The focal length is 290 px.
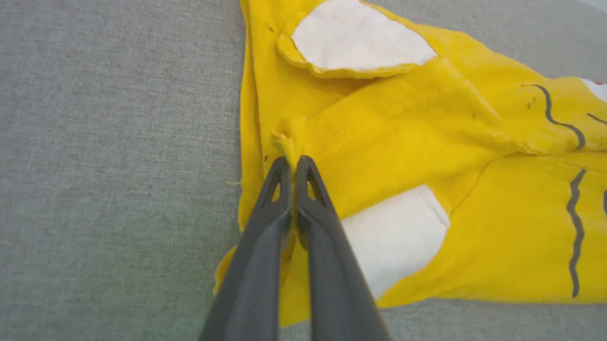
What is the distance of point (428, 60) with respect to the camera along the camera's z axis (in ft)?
0.50

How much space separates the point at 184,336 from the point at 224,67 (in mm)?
131

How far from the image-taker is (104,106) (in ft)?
0.42

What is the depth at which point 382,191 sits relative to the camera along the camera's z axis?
0.13 metres

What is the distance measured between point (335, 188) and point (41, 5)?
0.19 meters

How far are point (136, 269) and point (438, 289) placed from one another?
0.14 meters

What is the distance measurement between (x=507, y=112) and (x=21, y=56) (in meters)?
0.27

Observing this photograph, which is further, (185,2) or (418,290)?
(185,2)

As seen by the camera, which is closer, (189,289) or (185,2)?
(189,289)

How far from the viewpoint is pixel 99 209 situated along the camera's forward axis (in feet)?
0.38

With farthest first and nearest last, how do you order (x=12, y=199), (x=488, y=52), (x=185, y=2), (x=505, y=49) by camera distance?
(x=505, y=49) → (x=488, y=52) → (x=185, y=2) → (x=12, y=199)

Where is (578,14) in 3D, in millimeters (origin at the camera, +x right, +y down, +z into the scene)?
(334, -189, 334)

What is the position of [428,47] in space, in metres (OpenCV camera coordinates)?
(0.071, -0.069, 0.159)

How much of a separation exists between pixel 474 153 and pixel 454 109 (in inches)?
1.05

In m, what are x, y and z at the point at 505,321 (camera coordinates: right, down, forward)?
(0.107, 0.080, 0.160)

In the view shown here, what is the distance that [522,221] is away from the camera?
16.8 centimetres

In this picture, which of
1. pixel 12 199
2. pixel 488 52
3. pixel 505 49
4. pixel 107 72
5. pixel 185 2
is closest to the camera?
pixel 12 199

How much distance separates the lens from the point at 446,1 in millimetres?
244

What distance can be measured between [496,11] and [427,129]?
0.21 m

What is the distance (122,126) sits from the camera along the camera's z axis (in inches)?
5.00

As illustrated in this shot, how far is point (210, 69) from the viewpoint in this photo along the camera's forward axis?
0.494 ft

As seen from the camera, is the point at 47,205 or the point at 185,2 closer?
the point at 47,205

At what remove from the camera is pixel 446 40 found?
0.611ft
